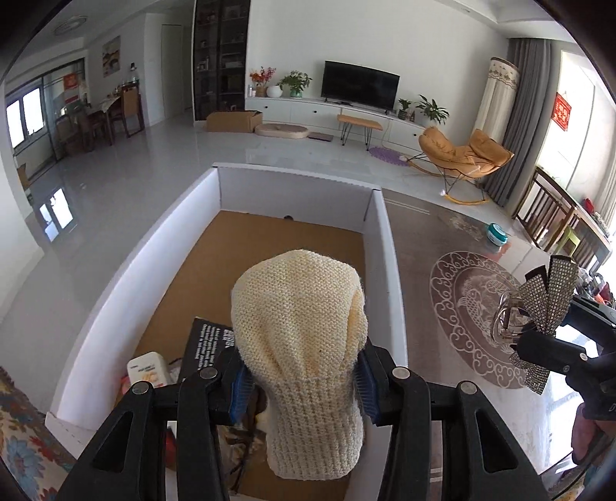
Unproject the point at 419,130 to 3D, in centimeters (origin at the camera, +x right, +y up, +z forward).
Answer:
(137.7, 160.4, 219.8)

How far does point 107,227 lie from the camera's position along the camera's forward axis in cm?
122.4

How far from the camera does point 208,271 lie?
35.4 cm

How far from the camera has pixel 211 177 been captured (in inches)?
15.27

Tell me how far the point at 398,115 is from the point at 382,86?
0.41m

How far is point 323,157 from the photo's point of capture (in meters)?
2.05

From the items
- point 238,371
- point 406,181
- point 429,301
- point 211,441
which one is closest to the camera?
point 211,441

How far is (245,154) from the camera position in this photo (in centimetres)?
199.9

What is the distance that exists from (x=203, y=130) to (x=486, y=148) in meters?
3.33

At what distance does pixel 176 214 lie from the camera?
12.13 inches

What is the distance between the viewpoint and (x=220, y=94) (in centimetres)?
240.3

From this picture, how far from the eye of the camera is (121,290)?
0.21 m

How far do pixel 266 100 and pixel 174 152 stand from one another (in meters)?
1.27

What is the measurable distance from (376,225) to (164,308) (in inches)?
13.10

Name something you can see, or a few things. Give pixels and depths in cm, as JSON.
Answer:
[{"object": "small white bottle", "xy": [146, 369], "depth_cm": 19.9}, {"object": "knit hat", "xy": [298, 305], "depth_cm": 8.9}, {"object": "box", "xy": [389, 270], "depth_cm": 25.7}, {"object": "black carton", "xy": [206, 345], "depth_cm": 22.3}]

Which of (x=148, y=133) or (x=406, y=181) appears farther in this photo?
(x=148, y=133)

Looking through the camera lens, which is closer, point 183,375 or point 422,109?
point 183,375

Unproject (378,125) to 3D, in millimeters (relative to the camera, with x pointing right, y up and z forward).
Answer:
(822, 1526, 2123)
